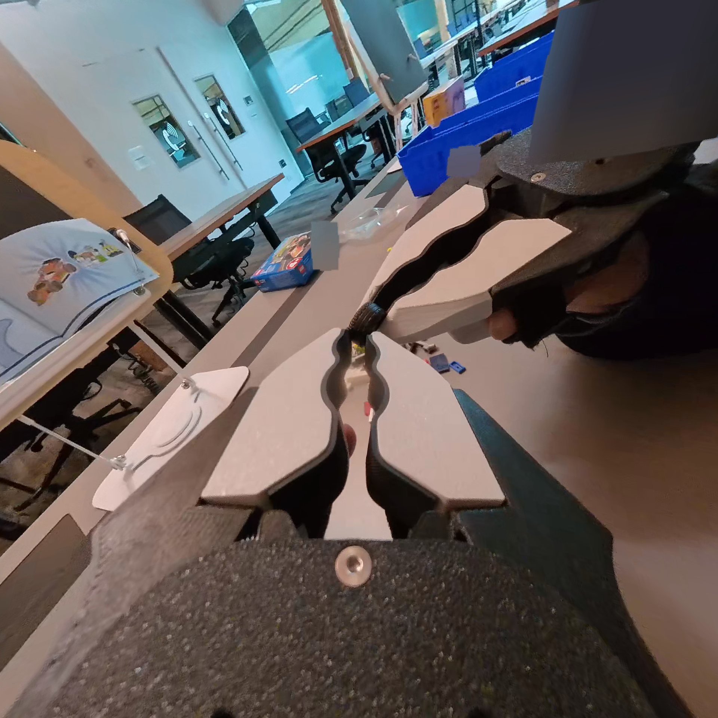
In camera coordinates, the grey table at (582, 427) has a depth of 21.2 cm.
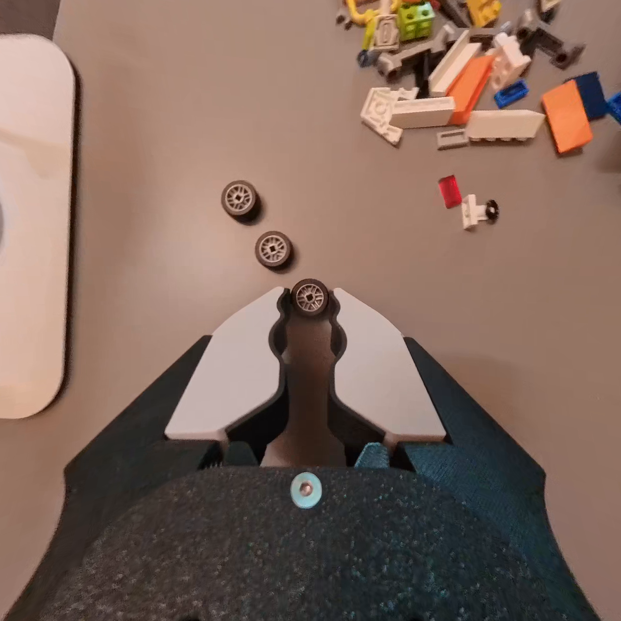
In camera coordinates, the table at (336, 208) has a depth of 15.0 cm.
